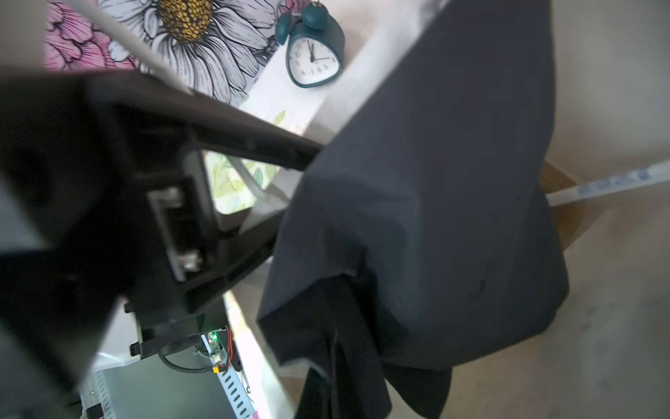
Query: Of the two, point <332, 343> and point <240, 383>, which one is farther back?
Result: point <240, 383>
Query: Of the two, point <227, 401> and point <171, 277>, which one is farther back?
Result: point <227, 401>
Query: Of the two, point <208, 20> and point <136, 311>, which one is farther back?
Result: point <208, 20>
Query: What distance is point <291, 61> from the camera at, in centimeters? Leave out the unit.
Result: 34.1
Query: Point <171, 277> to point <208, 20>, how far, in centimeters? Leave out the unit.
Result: 46.8
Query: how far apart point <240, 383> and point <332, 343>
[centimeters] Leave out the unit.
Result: 40.4
